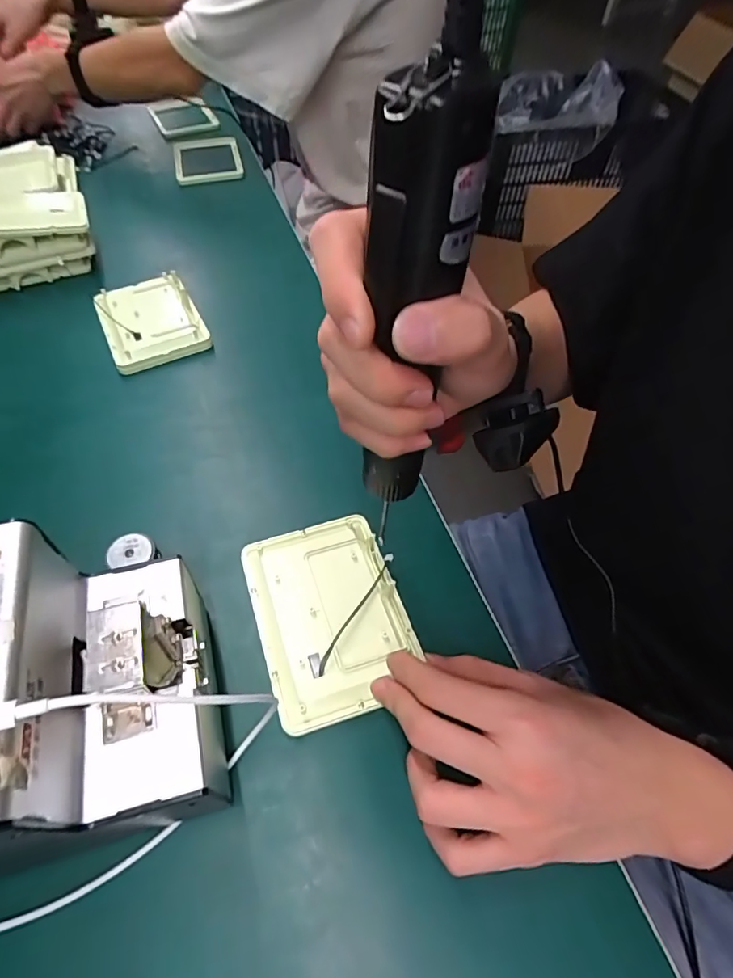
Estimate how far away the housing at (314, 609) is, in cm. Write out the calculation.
Endpoints: (305, 528), (358, 716)
True size: about 13.4 cm
Size in the image = sqrt((358 - 305)^2 + (716 - 528)^2) = 195 px
Focal length: about 500 px
Depth = focal length * true size / size in the image = 500 * 13.4 / 195 = 34.4 cm
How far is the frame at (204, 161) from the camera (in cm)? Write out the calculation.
Endpoints: (174, 165), (241, 157)
True size: about 10.8 cm
Size in the image = sqrt((241 - 174)^2 + (165 - 157)^2) = 67 px
Depth = focal length * true size / size in the image = 500 * 10.8 / 67 = 80.6 cm
